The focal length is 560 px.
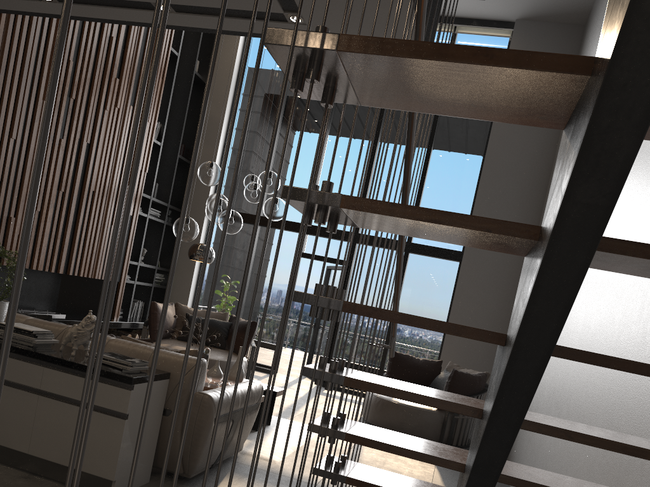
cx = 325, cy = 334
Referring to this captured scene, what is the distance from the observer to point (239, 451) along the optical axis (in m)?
4.35

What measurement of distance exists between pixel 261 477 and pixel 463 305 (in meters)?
5.23

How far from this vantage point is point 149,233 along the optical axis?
9.04m

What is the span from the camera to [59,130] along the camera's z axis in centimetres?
622

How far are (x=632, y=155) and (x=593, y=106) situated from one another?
0.09 meters

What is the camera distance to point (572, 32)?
796 centimetres

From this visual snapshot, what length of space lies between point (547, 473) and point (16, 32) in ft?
20.3

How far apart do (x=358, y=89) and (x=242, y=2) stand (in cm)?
198

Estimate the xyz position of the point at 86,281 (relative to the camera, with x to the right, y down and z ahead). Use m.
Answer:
(-3.26, -0.71, 7.58)

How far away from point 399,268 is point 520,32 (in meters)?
7.51

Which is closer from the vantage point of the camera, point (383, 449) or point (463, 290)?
point (383, 449)

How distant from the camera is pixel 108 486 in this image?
122 inches

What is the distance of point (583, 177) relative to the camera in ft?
2.73

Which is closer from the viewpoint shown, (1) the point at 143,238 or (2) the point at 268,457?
(2) the point at 268,457

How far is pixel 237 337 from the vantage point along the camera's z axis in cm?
742

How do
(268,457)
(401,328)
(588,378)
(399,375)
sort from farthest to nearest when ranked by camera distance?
(401,328) > (399,375) > (268,457) > (588,378)

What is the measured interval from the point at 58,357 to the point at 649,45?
124 inches

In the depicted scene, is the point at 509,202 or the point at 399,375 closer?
the point at 399,375

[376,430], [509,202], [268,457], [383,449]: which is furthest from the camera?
[509,202]

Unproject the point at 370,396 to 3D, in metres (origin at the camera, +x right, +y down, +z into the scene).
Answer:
(0.55, 0.76, 6.74)

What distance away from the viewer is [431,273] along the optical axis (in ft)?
28.5

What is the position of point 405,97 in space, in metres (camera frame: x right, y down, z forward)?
(0.16, -0.47, 1.10)

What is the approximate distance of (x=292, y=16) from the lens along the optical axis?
271cm
